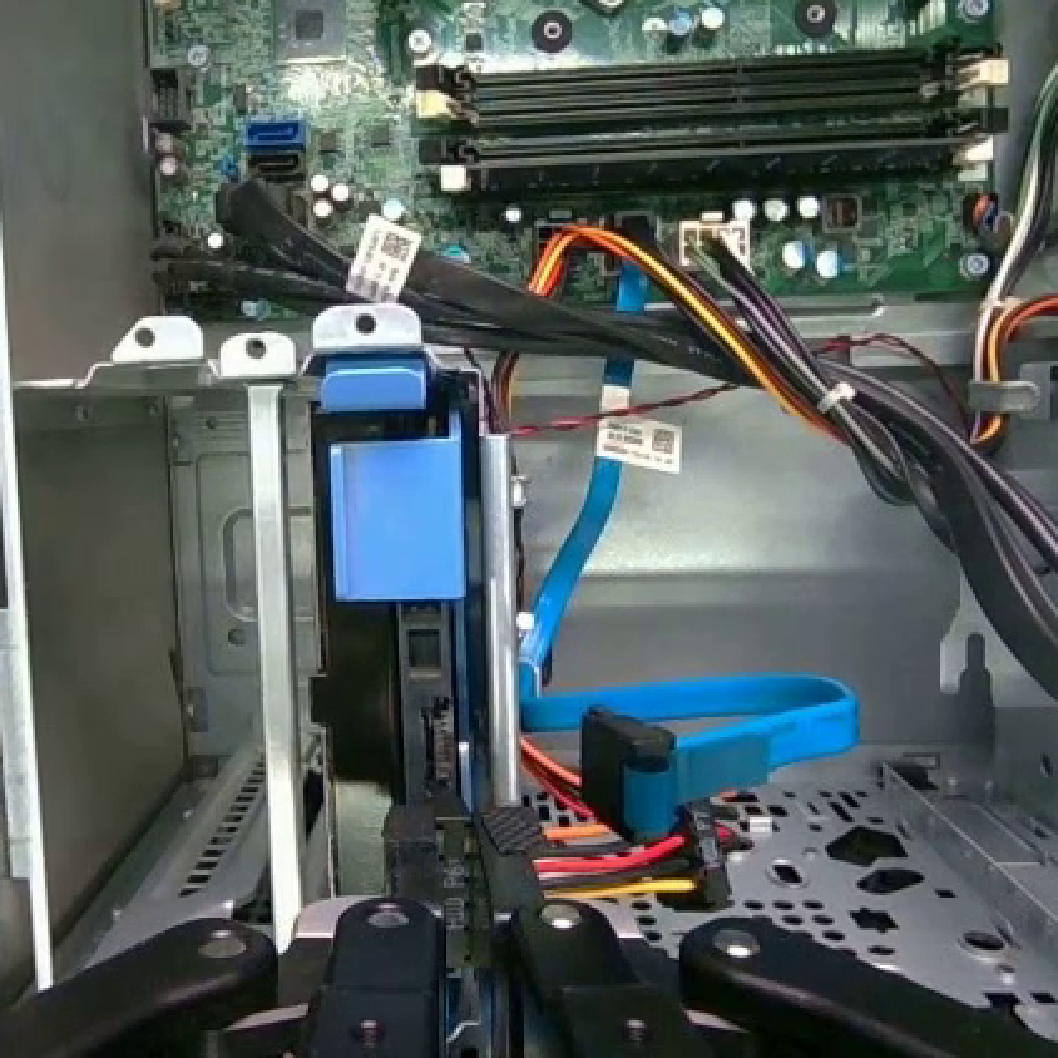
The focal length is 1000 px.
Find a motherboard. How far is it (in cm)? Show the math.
Location: (485, 53)
Endpoints: (154, 75), (1004, 75)
Apparent size = 1004 − 154 = 850 px
Physical size ≈ 23.9 cm
Depth = focal length × physical size / apparent size = 1000 × 23.9 / 850 = 28.1 cm
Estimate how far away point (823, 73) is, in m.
0.28
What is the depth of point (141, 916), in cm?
21.1
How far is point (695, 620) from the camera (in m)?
0.32
